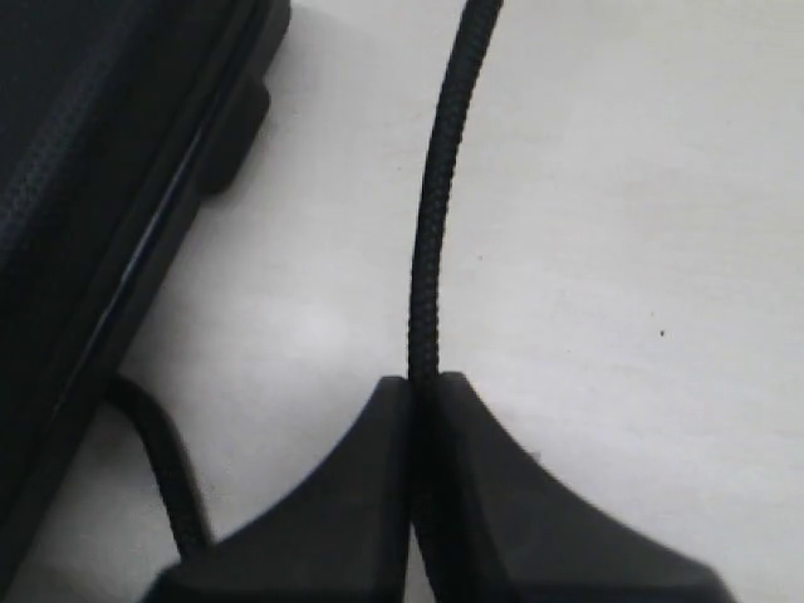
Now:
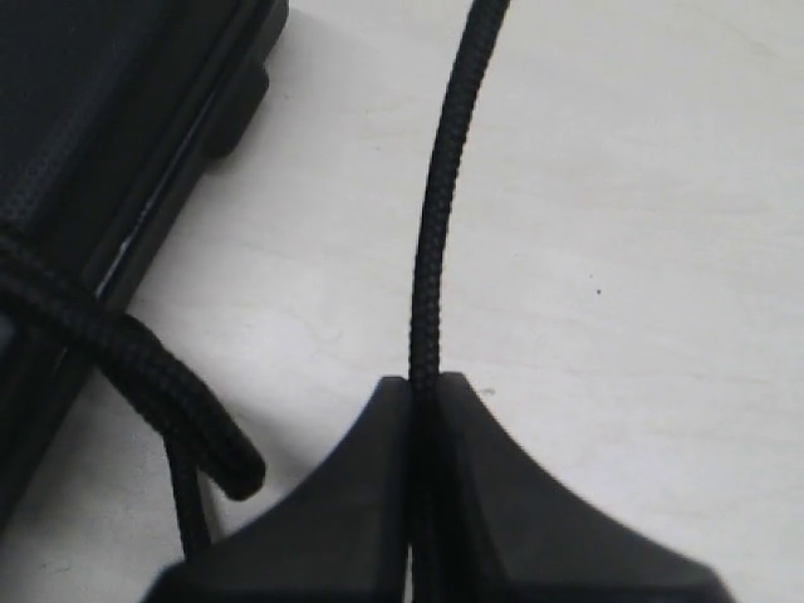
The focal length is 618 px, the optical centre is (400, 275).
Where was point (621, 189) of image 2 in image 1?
[685, 206]
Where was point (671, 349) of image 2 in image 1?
[748, 399]
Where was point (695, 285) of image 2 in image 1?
[775, 321]
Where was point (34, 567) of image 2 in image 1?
out of view
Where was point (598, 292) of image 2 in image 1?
[661, 333]
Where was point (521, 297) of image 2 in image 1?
[570, 341]
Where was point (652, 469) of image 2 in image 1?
[726, 543]
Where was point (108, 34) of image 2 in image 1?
[63, 79]
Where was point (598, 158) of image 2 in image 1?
[658, 170]
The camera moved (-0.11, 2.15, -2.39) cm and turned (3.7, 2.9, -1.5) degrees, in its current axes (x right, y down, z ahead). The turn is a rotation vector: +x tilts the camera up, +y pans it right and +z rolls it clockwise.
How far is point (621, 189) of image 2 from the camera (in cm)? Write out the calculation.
Match in image 1: (685, 206)
Lens distortion: small
Corrected for the turn = (685, 206) rotated by (-3.7, -2.9, 1.5) degrees = (648, 254)
Parallax in y = 254 - 189 = 65 px
Pixels from centre = 254 - 275 = -21 px
Depth = (focal length * move down - pixels from centre * move ahead) / parallax = (618 * 2.15 - (-21) * (-2.39)) / 65 = (1328.7 - 50.19) / 65 = 1278.51 / 65 = 19.7 cm
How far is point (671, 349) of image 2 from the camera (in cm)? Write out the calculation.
Match in image 1: (748, 399)
Lens distortion: small
Corrected for the turn = (748, 399) rotated by (-3.7, -2.9, 1.5) degrees = (709, 446)
Parallax in y = 446 - 349 = 97 px
Pixels from centre = 446 - 275 = 171 px
Depth = (focal length * move down - pixels from centre * move ahead) / parallax = (618 * 2.15 - 171 * (-2.39)) / 97 = (1328.7 - (-408.69)) / 97 = 1737.39 / 97 = 17.9 cm
